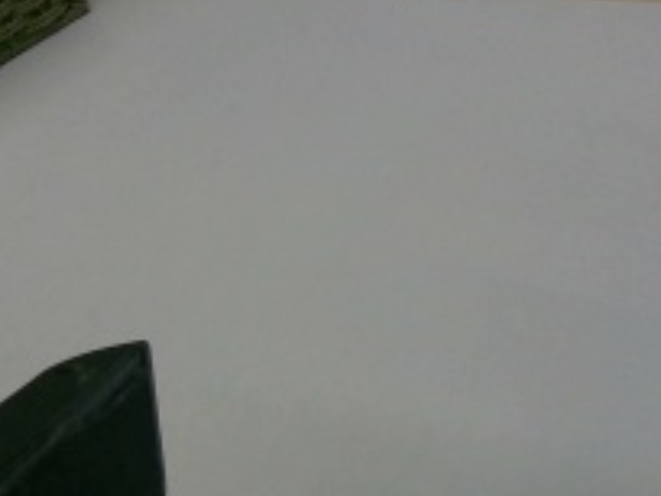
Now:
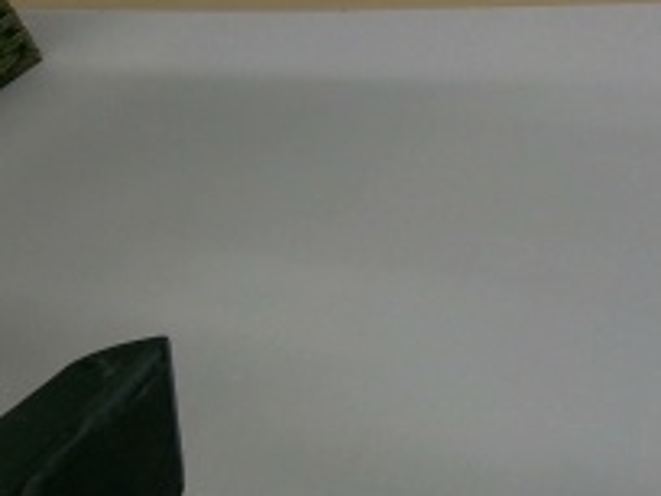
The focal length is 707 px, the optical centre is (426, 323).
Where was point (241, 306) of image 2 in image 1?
[297, 288]
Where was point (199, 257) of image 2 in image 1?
[253, 233]
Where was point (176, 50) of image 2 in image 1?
[229, 14]
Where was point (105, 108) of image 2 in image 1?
[155, 68]
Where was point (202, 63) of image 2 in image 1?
[257, 30]
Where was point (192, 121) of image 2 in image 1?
[247, 90]
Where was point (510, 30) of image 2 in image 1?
[577, 26]
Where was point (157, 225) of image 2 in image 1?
[210, 195]
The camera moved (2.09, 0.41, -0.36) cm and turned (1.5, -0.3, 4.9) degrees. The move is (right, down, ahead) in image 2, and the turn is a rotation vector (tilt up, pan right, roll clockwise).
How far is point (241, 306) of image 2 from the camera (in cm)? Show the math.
Same point in image 1: (297, 288)
Lens distortion: small
With the camera's turn undone = (297, 288) rotated by (-1.5, 0.3, -4.9) degrees = (299, 318)
Disparity in x = 299 - 241 = 58 px
Pixels from centre = 299 - 426 = -127 px
Depth = (focal length · move right - pixels from centre · move ahead) / disparity = (707 · 2.09 - (-127) · (-0.36)) / 58 = (1477.63 - 45.72) / 58 = 1431.91 / 58 = 24.7 cm
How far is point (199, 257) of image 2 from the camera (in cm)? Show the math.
Same point in image 1: (253, 233)
Lens distortion: small
With the camera's turn undone = (253, 233) rotated by (-1.5, 0.3, -4.9) degrees = (251, 267)
Disparity in x = 251 - 199 = 52 px
Pixels from centre = 251 - 426 = -175 px
Depth = (focal length · move right - pixels from centre · move ahead) / disparity = (707 · 2.09 - (-175) · (-0.36)) / 52 = (1477.63 - 63) / 52 = 1414.63 / 52 = 27.2 cm
